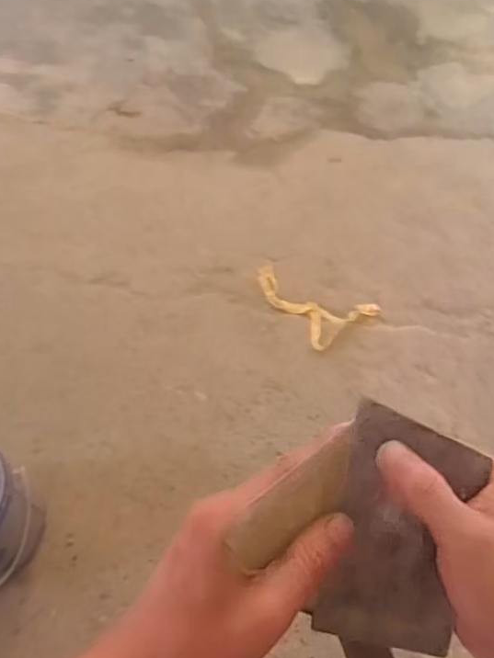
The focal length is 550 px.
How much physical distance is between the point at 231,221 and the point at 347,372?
1.199 feet

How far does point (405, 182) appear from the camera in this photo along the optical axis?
1.068m

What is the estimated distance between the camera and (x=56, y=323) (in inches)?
35.57

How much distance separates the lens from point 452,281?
963 millimetres

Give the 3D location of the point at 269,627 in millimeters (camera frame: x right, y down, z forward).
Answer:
(11, 142, 255)

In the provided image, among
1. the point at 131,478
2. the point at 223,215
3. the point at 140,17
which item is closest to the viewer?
the point at 131,478

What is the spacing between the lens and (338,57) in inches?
51.84

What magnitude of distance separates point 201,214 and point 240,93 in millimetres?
391

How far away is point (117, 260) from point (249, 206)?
260mm

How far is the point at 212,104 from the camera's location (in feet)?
4.085

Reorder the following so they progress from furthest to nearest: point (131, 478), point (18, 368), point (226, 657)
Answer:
point (18, 368)
point (131, 478)
point (226, 657)

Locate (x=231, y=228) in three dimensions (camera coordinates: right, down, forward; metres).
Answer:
(-0.028, -0.180, 1.019)

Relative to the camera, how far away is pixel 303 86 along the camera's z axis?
4.218 ft

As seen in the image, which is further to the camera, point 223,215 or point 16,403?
point 223,215

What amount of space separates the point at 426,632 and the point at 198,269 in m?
0.763

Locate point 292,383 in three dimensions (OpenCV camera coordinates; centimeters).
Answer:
(7.0, 8.6, 84.8)

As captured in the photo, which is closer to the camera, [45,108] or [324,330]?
[324,330]

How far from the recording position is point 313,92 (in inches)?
50.62

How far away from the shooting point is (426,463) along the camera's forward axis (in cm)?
27.3

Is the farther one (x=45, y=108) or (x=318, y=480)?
(x=45, y=108)

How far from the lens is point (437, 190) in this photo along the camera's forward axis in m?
1.049

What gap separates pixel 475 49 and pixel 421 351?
91.1cm

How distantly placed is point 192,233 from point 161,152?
238 millimetres
